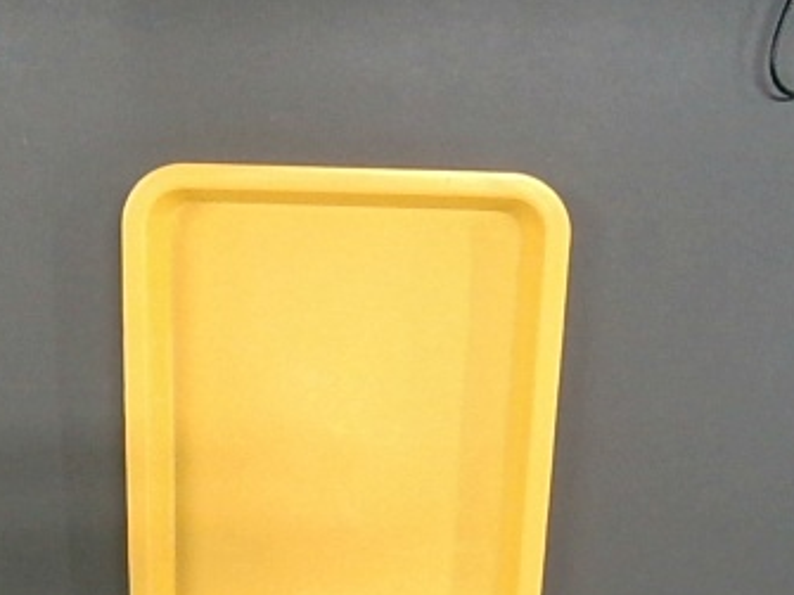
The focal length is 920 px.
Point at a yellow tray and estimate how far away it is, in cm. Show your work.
Pixel: (342, 335)
Edges: (127, 419), (554, 432)
Size in pixels = √((554 - 127)² + (432 - 419)²) = 427 px
True size ≈ 26.4 cm
Depth = focal length × true size / size in pixels = 920 × 26.4 / 427 = 56.9 cm
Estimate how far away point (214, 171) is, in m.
0.537
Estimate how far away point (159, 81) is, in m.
0.552
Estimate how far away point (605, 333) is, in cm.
57.6
